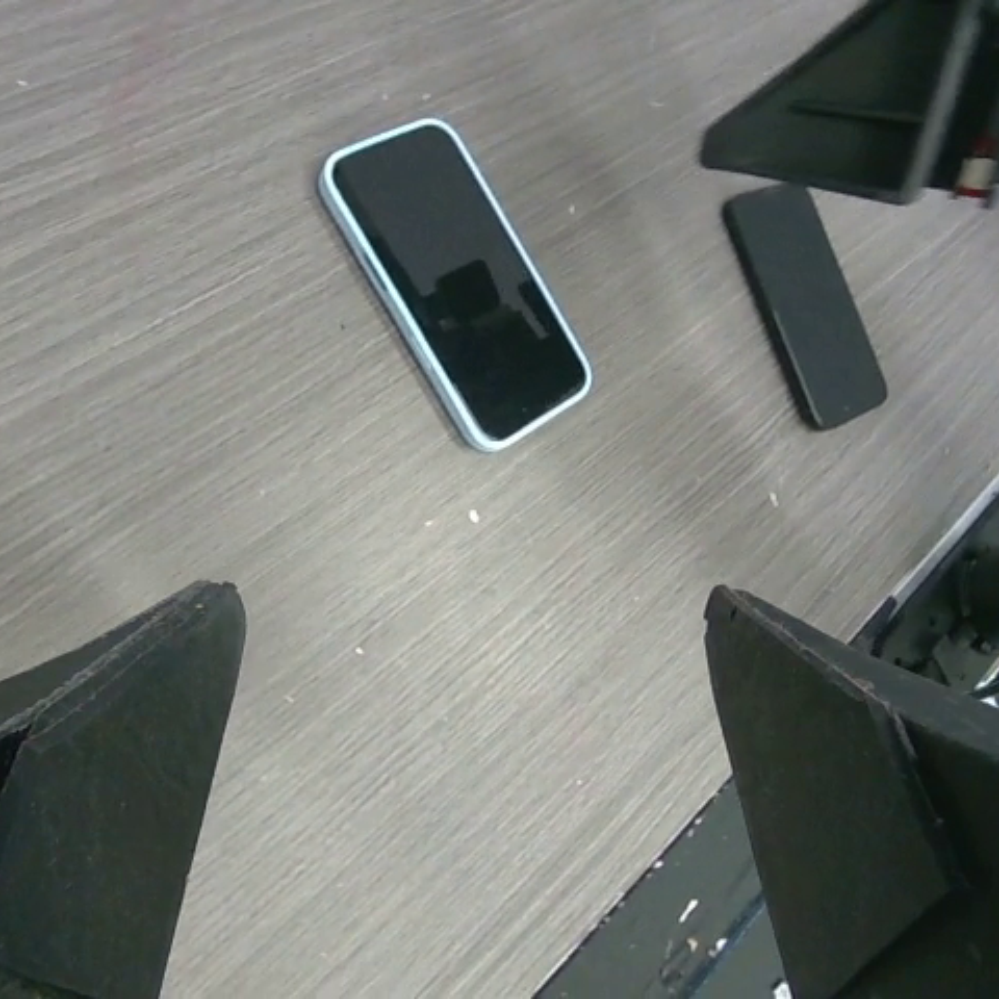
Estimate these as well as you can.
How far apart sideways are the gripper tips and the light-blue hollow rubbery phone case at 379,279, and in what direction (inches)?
Left: 1.7 inches
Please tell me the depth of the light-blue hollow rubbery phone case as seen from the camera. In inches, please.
~14.3 inches
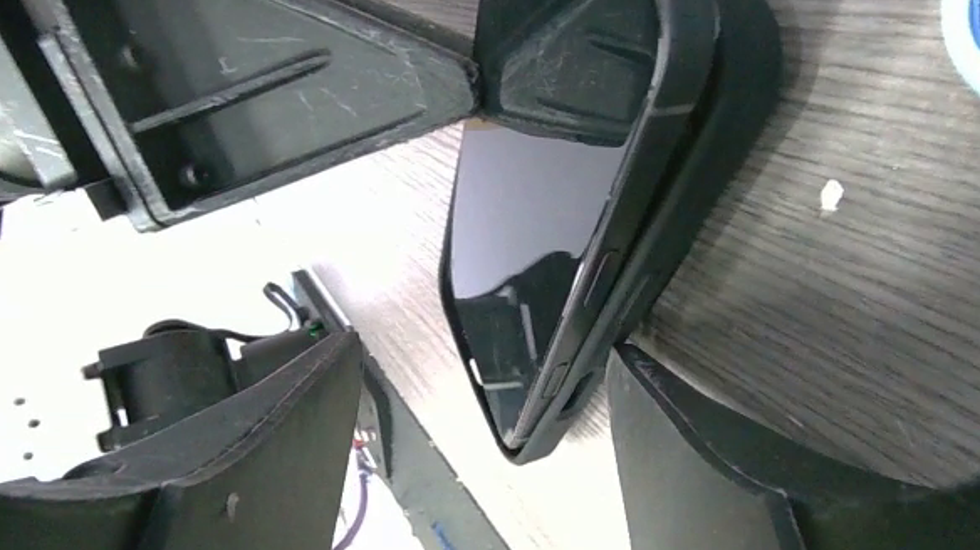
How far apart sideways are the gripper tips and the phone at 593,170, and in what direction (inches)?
Right: 0.8 inches
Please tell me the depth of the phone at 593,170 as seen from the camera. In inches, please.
~4.4 inches
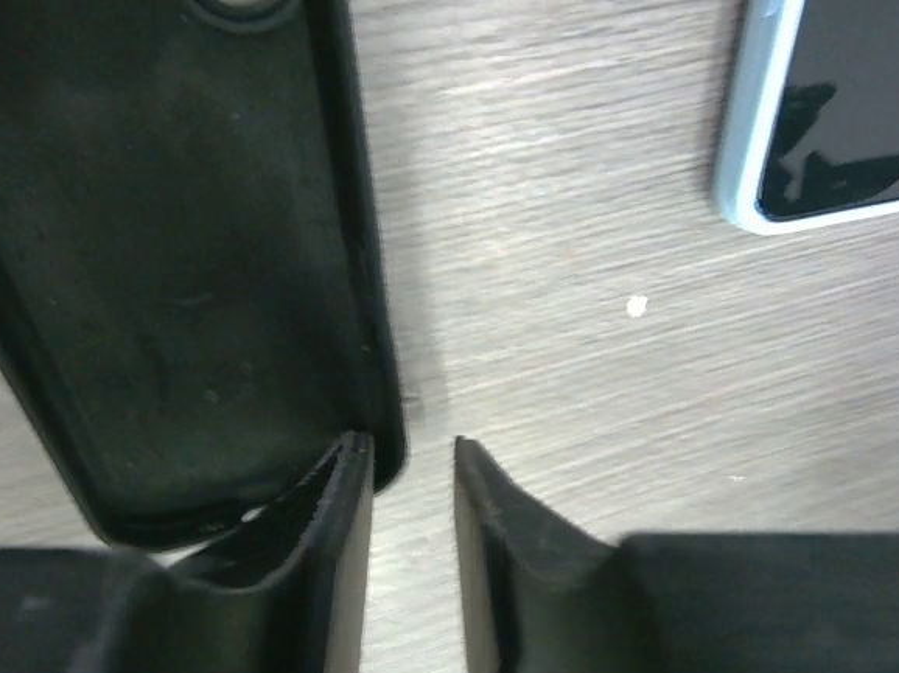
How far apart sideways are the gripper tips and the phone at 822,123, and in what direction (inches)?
Right: 3.7 inches
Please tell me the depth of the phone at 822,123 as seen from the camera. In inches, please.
~5.4 inches
